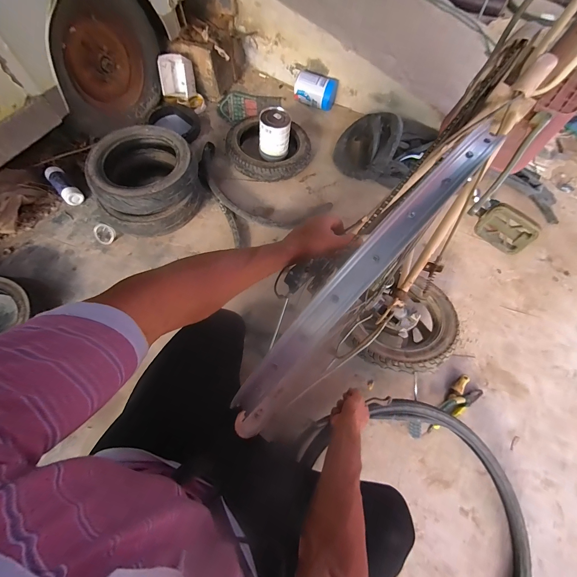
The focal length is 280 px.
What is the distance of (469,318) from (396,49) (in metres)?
1.512

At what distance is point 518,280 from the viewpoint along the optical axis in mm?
1094

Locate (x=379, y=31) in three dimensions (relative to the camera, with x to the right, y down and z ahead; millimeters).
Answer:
(504, -1418, 1559)

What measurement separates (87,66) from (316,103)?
3.176 ft

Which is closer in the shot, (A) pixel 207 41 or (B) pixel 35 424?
(B) pixel 35 424

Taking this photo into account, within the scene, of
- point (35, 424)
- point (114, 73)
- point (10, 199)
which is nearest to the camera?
point (35, 424)

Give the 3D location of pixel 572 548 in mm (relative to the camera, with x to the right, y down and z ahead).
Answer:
(731, 669, 727)

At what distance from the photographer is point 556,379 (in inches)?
36.17

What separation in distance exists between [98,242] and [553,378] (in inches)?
64.46

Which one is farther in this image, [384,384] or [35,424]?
[384,384]

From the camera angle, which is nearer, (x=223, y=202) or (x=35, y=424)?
(x=35, y=424)

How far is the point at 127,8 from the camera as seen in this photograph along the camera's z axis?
3.429 ft

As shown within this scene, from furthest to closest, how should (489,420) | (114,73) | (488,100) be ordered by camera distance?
(114,73) > (489,420) > (488,100)

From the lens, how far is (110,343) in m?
0.260

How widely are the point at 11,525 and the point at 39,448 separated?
0.057 m

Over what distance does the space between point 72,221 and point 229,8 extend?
48.05 inches

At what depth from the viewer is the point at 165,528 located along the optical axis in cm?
25.6

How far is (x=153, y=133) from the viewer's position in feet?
3.498

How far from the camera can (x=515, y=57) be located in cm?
46.2

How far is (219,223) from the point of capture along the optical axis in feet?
3.564

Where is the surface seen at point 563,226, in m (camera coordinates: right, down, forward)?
(1.173, -0.265, 1.205)

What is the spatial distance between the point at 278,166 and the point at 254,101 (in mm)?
572

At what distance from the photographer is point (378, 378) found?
882 millimetres
